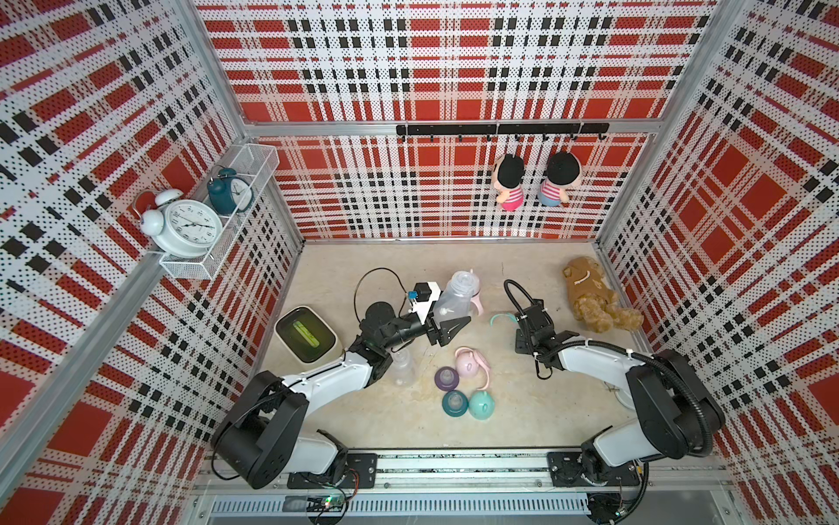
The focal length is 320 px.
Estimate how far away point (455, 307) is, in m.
0.742
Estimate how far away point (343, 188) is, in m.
1.107
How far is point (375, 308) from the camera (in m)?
0.637
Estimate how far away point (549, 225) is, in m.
1.251
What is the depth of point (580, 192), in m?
1.128
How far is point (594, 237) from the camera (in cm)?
127.6
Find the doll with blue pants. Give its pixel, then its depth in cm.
(564, 169), 93.9 cm
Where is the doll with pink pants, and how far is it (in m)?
(507, 174), 0.960 m
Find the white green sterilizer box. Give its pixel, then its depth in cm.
(308, 338), 91.6 cm
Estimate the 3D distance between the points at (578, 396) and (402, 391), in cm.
47.5
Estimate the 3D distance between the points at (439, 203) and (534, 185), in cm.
33.7
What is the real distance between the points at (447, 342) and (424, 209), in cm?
63.3
